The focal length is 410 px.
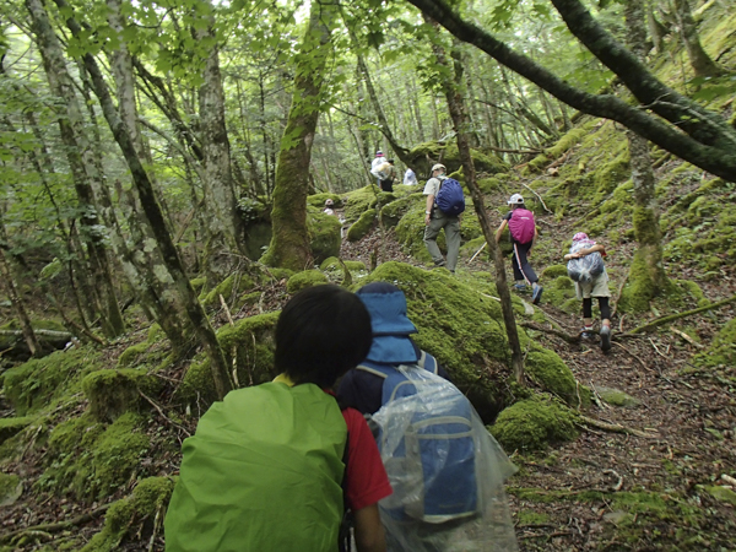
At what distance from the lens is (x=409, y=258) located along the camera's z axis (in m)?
11.4

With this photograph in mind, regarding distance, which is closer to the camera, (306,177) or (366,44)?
(366,44)

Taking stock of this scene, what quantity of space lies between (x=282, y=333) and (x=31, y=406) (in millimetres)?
8084

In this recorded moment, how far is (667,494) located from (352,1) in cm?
468

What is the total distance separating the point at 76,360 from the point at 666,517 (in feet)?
28.5

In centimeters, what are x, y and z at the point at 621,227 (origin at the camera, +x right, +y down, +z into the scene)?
(607, -116, 991)

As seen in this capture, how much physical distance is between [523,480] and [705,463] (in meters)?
1.72

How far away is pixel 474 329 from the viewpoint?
16.4 feet

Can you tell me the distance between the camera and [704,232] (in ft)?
26.1

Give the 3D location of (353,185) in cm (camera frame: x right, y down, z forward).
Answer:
(-124, -790, 3622)

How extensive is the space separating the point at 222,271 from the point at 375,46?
16.4 feet

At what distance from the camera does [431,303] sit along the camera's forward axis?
16.8 ft

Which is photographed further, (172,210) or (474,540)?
(172,210)

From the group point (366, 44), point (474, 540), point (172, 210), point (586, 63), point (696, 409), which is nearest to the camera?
point (474, 540)

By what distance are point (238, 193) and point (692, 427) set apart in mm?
10024

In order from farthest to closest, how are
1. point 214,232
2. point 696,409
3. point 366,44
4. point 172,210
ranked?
point 172,210, point 214,232, point 696,409, point 366,44

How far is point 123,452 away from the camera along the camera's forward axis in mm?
3861

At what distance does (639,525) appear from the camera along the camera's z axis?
2766 mm

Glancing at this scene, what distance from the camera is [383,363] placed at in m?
2.11

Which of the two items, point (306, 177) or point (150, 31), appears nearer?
point (150, 31)

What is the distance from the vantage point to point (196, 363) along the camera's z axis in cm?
454

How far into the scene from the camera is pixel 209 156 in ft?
22.4

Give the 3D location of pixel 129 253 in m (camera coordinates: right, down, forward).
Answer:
(-3.38, -0.32, 5.86)
